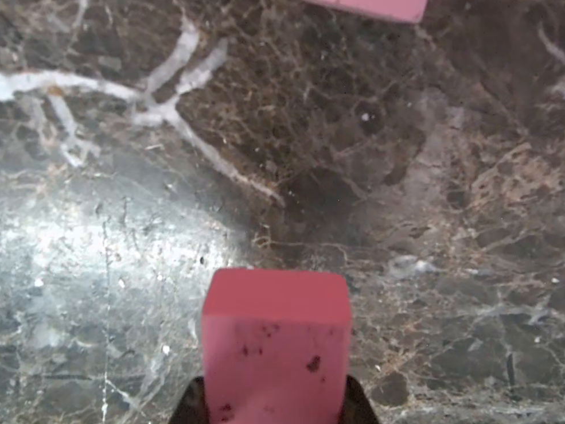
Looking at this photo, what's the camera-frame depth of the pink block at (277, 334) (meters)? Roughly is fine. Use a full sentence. The range from the camera to the pink block at (277, 334) is 0.08 m.
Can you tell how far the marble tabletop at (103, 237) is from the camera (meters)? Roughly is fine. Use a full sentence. The camera is separated from the marble tabletop at (103, 237) by 0.13 m.
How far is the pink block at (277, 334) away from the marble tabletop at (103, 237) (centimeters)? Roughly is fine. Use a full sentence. The segment joining the pink block at (277, 334) and the marble tabletop at (103, 237) has a length of 8 cm.
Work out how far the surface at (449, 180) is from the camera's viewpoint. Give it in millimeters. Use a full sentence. Measured from the camera, the surface at (449, 180) is 129 mm away.
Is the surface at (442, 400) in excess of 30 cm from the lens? No.
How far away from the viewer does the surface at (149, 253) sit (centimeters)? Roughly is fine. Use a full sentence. In this image, the depth of the surface at (149, 253) is roughly 13 cm.
